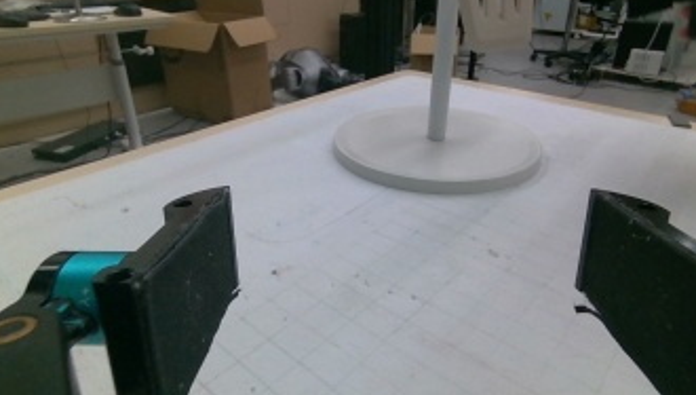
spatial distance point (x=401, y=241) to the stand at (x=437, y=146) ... 6 in
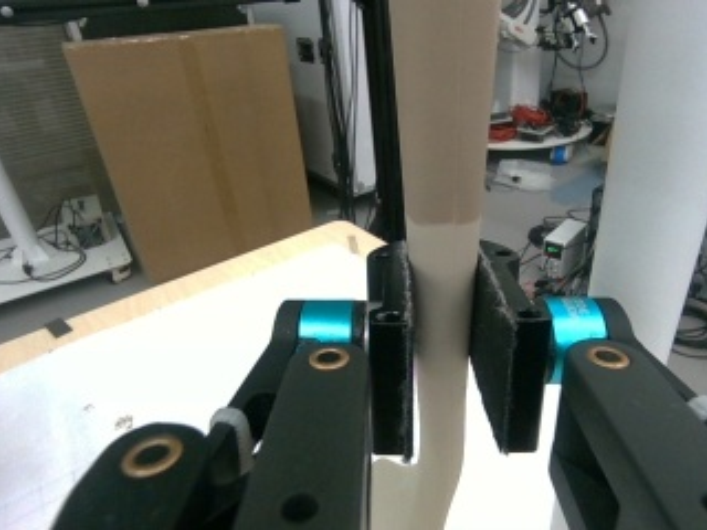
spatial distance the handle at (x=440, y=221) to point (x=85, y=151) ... 105 in
